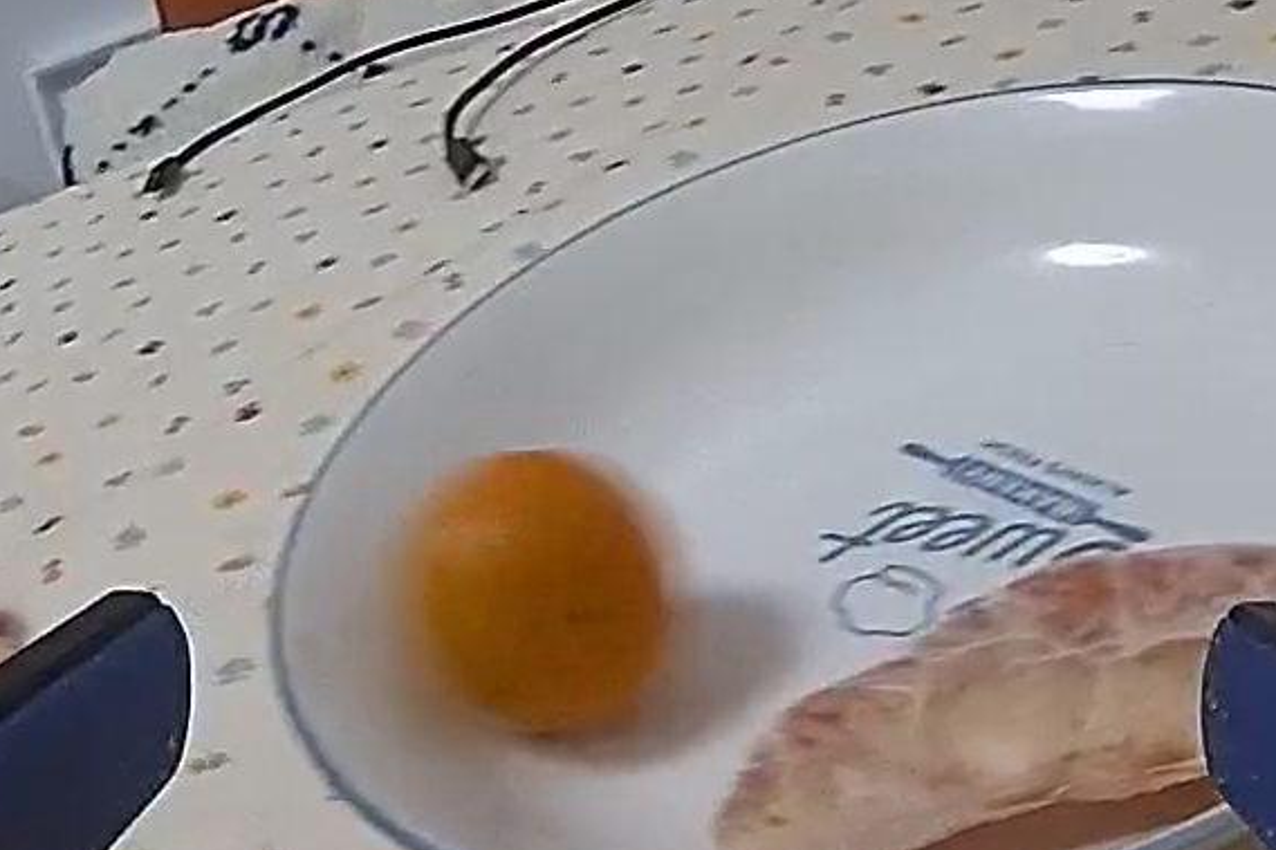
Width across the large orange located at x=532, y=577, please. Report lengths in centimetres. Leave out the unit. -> 3.8
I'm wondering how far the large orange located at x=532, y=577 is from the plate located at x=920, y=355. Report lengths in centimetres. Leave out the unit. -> 10.6
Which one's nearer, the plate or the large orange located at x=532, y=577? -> large orange
